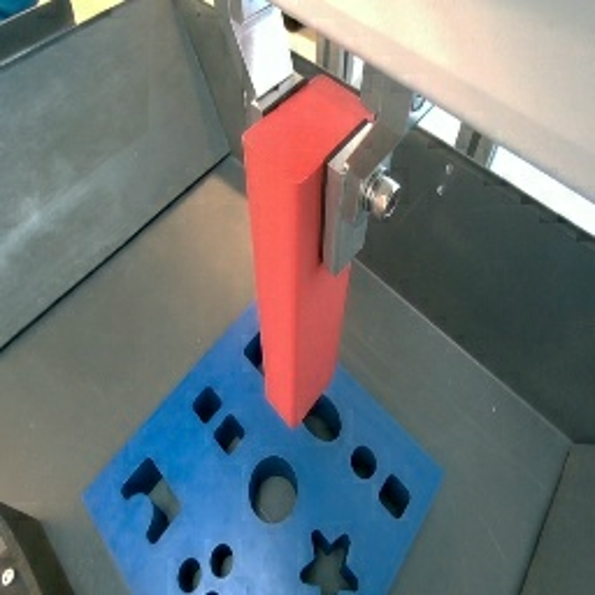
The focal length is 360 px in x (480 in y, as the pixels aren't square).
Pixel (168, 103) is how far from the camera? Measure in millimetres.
531 millimetres
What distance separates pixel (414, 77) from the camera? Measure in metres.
0.08 metres
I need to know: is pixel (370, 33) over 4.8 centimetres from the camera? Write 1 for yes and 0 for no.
1
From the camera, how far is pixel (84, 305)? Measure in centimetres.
46 centimetres
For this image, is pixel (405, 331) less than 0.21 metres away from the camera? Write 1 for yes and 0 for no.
0
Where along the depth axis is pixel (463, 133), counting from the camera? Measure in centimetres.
40 centimetres
